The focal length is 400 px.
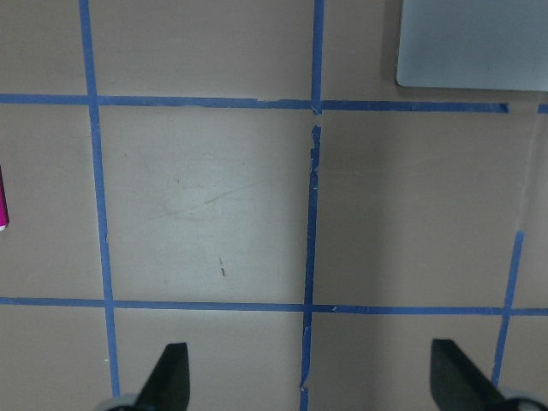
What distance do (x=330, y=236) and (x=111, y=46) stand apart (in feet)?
1.023

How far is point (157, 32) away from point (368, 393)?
0.506 metres

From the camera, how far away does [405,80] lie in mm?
418

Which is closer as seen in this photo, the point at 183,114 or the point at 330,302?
the point at 183,114

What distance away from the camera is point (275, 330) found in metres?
0.502

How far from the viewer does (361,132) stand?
43.5 centimetres

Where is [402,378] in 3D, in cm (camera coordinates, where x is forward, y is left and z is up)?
(52.6, -16.0, -22.9)

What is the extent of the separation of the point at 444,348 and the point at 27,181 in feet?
1.554

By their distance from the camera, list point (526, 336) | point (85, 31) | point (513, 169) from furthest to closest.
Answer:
point (526, 336) → point (513, 169) → point (85, 31)

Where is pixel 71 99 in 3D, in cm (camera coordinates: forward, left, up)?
(42.5, 22.3, 11.1)

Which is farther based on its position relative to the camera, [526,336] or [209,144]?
[526,336]

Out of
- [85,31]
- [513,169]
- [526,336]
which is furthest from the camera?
[526,336]

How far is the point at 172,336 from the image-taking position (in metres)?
0.505

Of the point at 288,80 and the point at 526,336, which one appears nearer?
the point at 288,80

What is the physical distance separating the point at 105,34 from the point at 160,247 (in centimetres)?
23.7

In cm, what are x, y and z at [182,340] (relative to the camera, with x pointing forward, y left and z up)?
(50.4, 12.4, -17.1)

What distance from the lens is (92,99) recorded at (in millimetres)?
425

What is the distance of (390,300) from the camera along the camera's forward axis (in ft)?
1.616

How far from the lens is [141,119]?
43.1 centimetres

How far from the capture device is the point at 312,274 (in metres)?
0.483

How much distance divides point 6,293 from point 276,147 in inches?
14.87

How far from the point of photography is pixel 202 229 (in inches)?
18.41

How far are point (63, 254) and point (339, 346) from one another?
35.7cm
